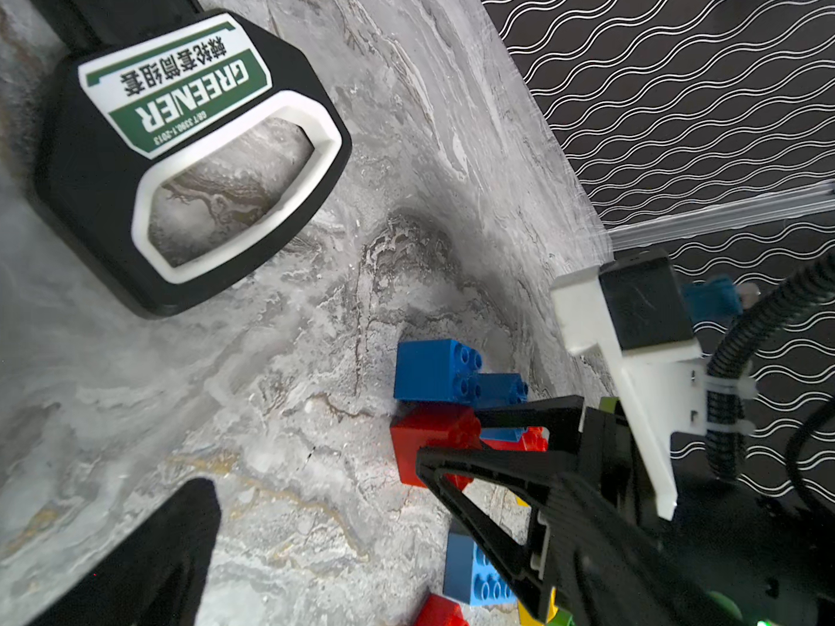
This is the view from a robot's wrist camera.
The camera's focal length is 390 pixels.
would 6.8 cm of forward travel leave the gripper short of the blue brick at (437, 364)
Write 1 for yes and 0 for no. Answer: 1
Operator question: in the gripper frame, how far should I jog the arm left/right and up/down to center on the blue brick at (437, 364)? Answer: 2.8 cm right; 5.0 cm down
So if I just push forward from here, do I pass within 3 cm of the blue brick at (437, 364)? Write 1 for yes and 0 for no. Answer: 0
